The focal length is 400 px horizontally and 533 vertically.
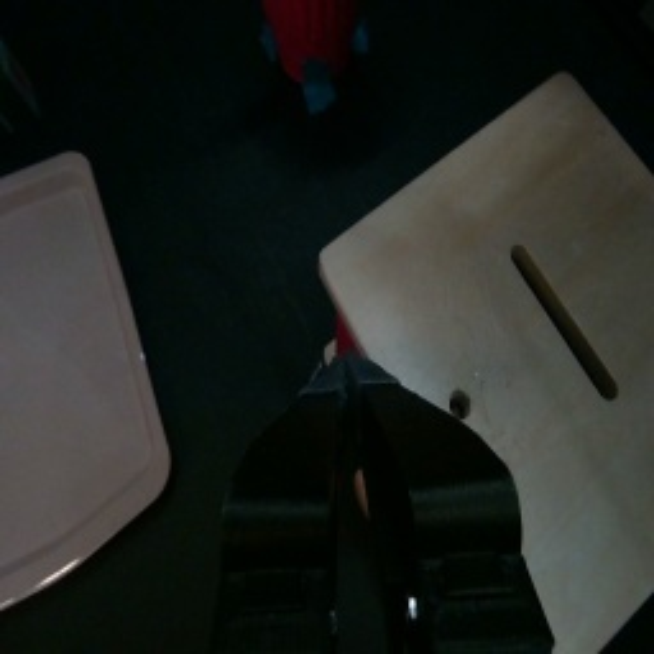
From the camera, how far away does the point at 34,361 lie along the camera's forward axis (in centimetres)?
25.0

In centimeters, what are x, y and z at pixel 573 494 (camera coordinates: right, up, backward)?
(8.3, -4.2, -13.3)

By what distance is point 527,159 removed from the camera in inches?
6.50

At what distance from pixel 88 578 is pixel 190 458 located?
0.069 meters

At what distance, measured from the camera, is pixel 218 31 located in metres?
0.332

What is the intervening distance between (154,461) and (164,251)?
106 mm

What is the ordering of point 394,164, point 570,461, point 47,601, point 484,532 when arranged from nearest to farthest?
point 484,532 → point 570,461 → point 47,601 → point 394,164

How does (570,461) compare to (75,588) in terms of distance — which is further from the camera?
(75,588)

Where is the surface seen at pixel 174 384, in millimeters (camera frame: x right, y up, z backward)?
(-93, -26, -245)

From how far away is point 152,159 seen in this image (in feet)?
0.967

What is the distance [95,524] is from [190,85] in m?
0.246

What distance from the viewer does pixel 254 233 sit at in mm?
274

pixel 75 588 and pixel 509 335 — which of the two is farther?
pixel 75 588

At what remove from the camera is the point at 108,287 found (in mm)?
263

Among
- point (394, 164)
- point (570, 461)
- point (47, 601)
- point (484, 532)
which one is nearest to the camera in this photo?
point (484, 532)

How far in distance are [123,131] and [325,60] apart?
0.519 ft

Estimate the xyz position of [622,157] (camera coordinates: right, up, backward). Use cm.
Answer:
(12.1, 5.3, -16.3)

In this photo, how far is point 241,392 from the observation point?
0.242 m

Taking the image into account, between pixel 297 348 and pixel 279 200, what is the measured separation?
0.084 metres

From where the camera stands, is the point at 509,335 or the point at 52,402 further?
the point at 52,402

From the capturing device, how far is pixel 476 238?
0.156 metres

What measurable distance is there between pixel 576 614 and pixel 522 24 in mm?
335

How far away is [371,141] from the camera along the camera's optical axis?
0.964 feet
